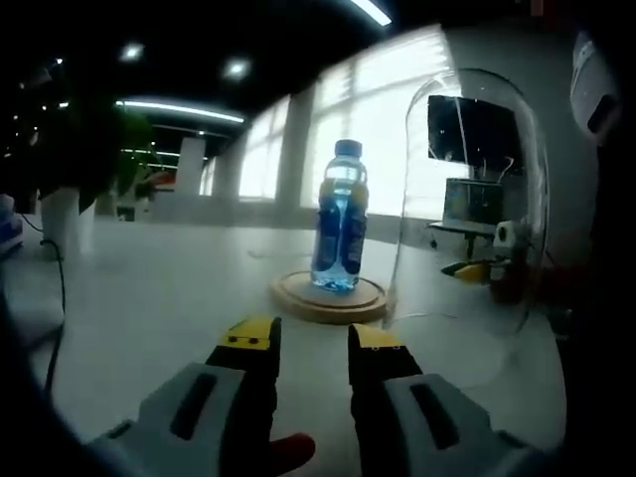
Operator: The dark monitor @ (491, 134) stays put; if you carried the bottle there, would you move it right or left across the image?
Robot: Right
Operator: is the bottle less than 0.033 meters across
Yes or no?
Robot: No
Operator: Seen from the camera, does the bottle have to move closer or farther to get over to the dark monitor?
Robot: Farther
